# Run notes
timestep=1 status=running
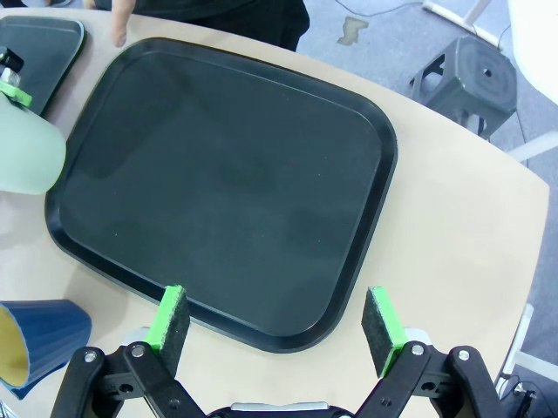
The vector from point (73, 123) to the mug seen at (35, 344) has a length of 26.1 cm.
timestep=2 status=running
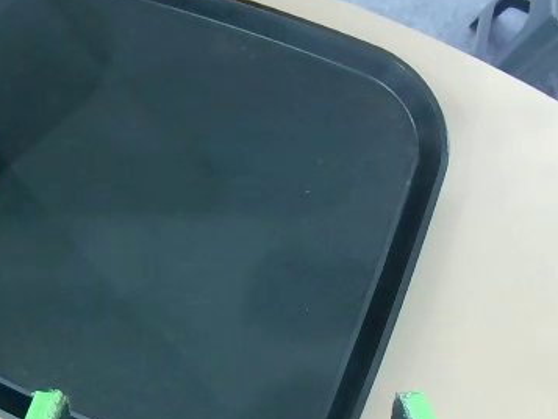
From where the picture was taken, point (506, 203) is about 32.2 cm away.
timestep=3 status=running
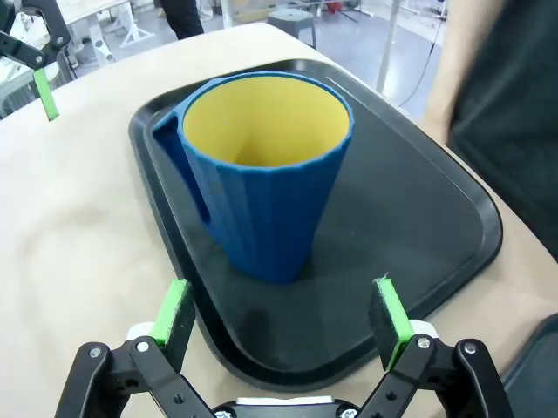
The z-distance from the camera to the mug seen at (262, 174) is 11.6 cm.
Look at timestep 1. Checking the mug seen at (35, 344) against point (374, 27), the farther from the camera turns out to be point (374, 27).
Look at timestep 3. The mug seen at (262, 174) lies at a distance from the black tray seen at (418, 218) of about 18.2 cm.
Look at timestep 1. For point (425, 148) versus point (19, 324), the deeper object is point (425, 148).
